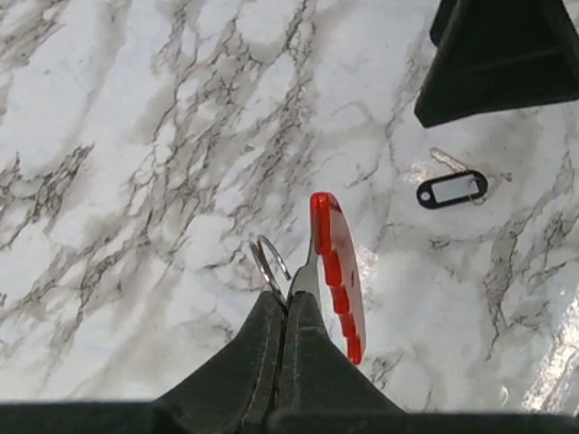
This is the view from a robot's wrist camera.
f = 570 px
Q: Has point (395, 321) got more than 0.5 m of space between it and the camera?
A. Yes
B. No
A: B
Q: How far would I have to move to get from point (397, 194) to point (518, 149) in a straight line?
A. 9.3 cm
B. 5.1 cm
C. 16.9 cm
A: A
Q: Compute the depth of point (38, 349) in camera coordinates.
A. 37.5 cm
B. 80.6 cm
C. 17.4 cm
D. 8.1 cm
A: A
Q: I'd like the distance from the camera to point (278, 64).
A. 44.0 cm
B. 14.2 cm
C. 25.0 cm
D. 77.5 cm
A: A
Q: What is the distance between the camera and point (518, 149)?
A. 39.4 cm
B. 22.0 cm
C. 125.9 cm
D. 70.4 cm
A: A
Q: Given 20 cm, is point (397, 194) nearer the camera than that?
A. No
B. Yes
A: A
